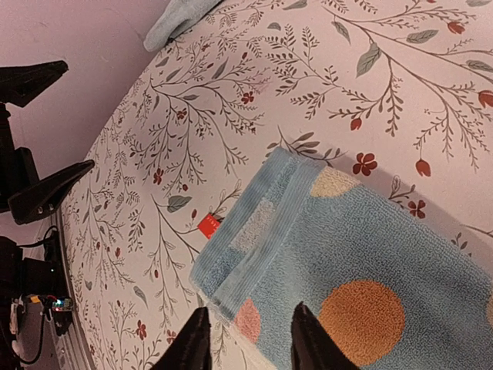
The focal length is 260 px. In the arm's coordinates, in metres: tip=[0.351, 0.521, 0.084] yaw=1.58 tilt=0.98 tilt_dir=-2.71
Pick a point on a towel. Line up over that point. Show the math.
Towel: pixel (401, 301)
Spot straight below the gripper: (311, 305)
Gap right in the picture ≈ 0.056 m
Gap up in the picture ≈ -0.002 m
Picture right, in the arm's axes = (cos(yaw), sin(yaw)) = (cos(1.58), sin(1.58)) = (-0.009, 1.000)
Picture up, in the arm's axes = (-sin(yaw), cos(yaw)) = (-1.000, -0.009)
Move = gap right × picture right + gap up × picture up = 0.056 × (-0.009, 1.000) + (-0.002) × (-1.000, -0.009) = (0.001, 0.056) m
New position = tip + move = (0.351, 0.521) + (0.001, 0.056) = (0.352, 0.577) m
Distance to move = √(0.001² + 0.056²) = 0.056 m
Lined up already (within 0.02 m)? 0.056 ≥ 0.02, so no
